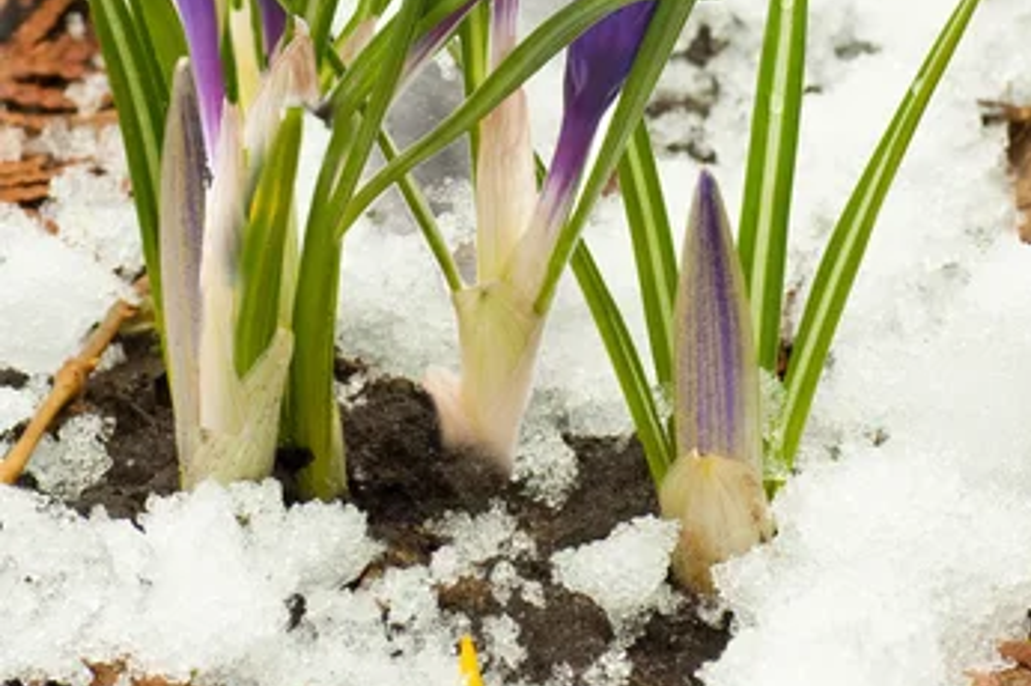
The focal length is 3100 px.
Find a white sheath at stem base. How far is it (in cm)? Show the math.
Location: (713, 514)
Endpoints: (704, 595), (719, 454)
Size in pixels = sqrt((719 - 704)^2 + (595 - 454)^2) = 142 px
True size: about 1.4 cm
Depth = focal length * true size / size in pixels = 3100 * 1.4 / 142 = 30.6 cm
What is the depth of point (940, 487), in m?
0.323
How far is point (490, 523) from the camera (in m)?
0.323
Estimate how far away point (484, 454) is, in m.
0.327
